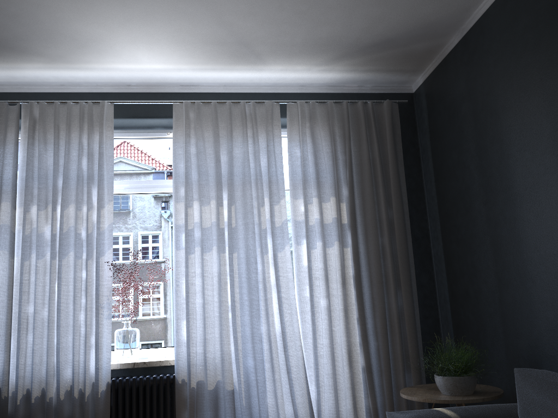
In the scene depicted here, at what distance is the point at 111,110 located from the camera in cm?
369

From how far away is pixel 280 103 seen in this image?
13.3 ft

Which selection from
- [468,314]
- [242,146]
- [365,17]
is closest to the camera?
[365,17]

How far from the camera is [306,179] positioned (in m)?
3.72

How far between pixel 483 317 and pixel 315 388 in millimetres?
1255

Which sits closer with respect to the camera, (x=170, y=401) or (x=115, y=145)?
(x=170, y=401)

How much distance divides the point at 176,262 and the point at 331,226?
1183 mm

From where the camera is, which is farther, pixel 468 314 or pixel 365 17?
pixel 468 314

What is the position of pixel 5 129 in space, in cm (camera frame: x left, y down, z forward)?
(201, -64, 355)

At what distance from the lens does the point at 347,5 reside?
303cm

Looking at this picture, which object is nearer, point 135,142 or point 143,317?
point 143,317

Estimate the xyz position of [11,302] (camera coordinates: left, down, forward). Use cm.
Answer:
(183, 59, 331)

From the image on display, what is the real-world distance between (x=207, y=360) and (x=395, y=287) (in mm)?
1474

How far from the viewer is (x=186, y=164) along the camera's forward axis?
3.63 m

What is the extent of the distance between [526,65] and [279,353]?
7.93 ft

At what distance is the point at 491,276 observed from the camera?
311 cm

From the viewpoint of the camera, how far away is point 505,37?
113 inches

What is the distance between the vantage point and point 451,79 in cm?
355

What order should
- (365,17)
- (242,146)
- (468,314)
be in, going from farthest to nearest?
1. (242,146)
2. (468,314)
3. (365,17)

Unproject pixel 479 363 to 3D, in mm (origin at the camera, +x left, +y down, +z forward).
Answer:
(-1166, 855, 2814)

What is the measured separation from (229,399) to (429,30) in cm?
291

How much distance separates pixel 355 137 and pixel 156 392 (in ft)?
7.98

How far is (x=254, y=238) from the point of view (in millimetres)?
3572
